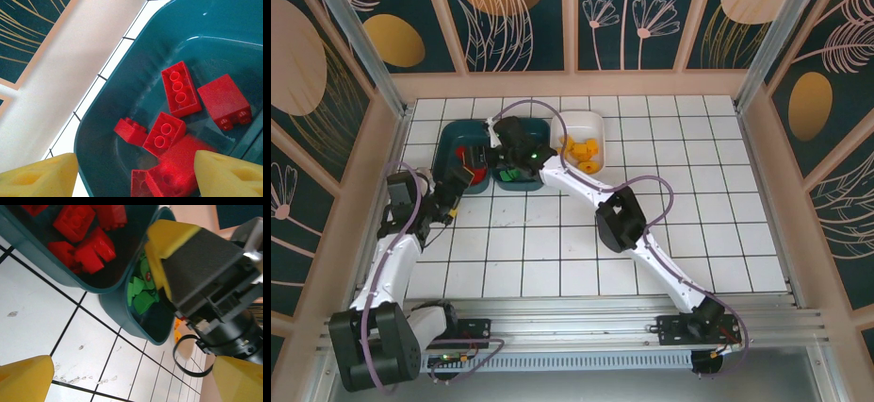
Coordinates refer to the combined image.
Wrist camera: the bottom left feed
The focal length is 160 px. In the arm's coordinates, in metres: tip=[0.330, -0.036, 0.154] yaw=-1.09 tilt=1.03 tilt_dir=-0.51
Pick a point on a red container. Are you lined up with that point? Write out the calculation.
Red container: at (24, 244)
Where the gripper would land if lowered straight down: (27, 337)
Gap right in the picture ≈ -0.021 m
Gap up in the picture ≈ 0.087 m
Picture right, in the arm's axes = (cos(yaw), sin(yaw)) = (cos(-1.09), sin(-1.09)) = (0.462, -0.887)
Picture up, in the arm's axes = (-sin(yaw), cos(yaw)) = (0.887, 0.462)
Move = gap right × picture right + gap up × picture up = -0.021 × (0.462, -0.887) + 0.087 × (0.887, 0.462) = (0.067, 0.059) m
New position = tip + move = (0.330, -0.036) + (0.067, 0.059) = (0.397, 0.023) m
Length of the move = √(0.067² + 0.059²) = 0.089 m
Lined up (within 0.02 m)? 0.089 ≥ 0.02, so no
